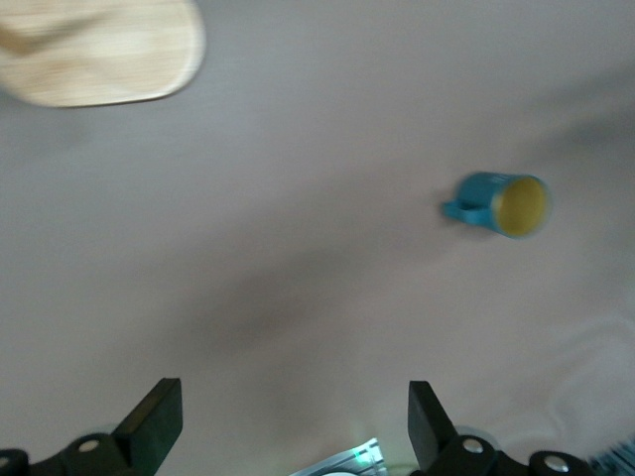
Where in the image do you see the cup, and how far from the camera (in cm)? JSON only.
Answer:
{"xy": [495, 203], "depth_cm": 45.9}

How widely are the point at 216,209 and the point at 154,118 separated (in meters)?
0.125

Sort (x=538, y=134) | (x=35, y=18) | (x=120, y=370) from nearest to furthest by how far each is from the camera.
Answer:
(x=35, y=18) → (x=120, y=370) → (x=538, y=134)

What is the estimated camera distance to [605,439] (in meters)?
0.726

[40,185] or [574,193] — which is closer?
[40,185]

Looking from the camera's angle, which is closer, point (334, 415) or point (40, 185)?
point (40, 185)

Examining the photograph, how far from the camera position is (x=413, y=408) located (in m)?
0.141

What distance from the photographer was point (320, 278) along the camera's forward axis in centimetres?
52.3

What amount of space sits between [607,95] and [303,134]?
1.506 ft

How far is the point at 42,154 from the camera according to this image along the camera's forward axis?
1.380ft

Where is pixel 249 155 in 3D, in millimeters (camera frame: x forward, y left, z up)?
(468, 87, 106)

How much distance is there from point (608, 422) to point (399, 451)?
42.4 centimetres

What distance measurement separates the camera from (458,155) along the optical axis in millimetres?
530

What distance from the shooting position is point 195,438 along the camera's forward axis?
53.6 cm

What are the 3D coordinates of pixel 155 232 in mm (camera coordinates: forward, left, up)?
(464, 200, 12)

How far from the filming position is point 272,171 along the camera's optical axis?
47.9 cm

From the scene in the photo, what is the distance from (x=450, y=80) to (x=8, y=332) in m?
0.632

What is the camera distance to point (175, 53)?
425 mm
